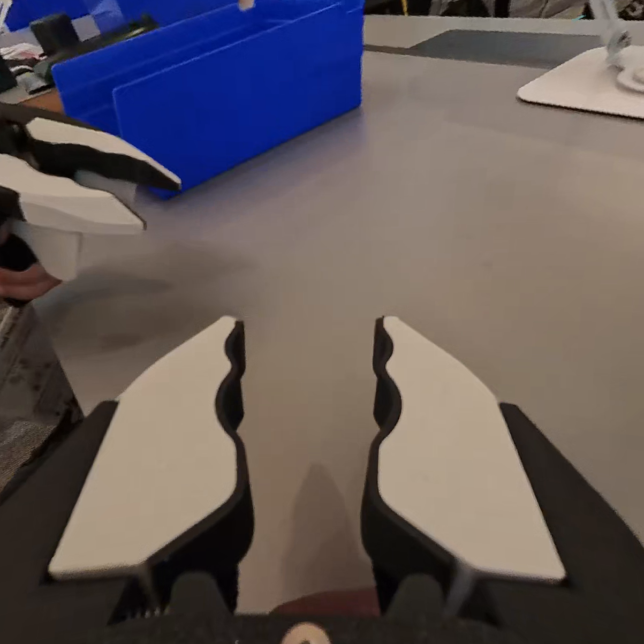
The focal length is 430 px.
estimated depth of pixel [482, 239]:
0.30 meters.
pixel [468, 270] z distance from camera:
0.28 meters.
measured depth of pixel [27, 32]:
1.10 meters.
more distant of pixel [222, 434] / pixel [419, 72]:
Pixel [419, 72].
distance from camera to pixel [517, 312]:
0.25 meters.
